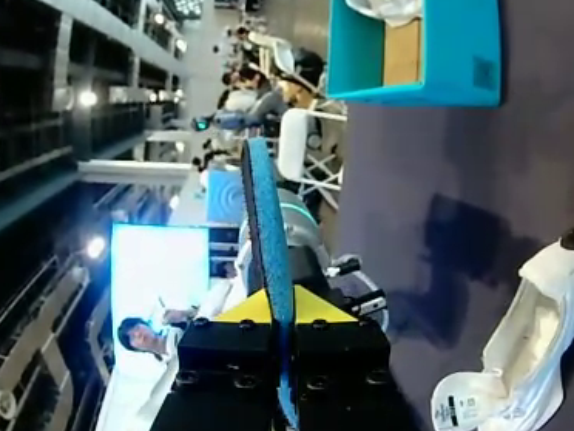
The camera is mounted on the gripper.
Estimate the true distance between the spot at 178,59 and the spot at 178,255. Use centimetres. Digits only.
671.6
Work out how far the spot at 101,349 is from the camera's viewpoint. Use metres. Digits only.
5.976
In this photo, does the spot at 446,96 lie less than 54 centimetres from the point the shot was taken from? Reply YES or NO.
YES.
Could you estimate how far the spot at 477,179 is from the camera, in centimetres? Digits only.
42.1
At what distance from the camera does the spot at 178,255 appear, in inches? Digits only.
76.6
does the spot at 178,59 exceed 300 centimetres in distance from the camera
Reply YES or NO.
YES.
